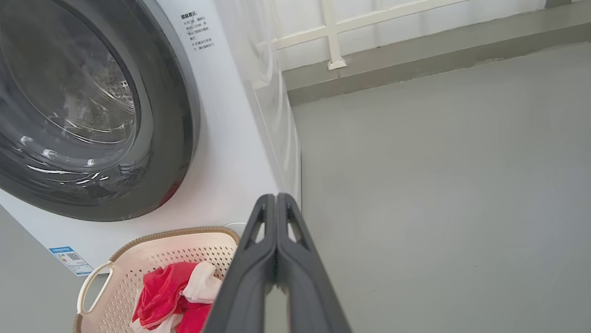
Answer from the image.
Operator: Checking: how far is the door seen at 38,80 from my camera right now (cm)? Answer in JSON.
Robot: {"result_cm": 47.8}
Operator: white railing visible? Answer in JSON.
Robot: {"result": true}
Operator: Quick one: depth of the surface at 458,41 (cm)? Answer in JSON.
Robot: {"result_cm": 130.9}
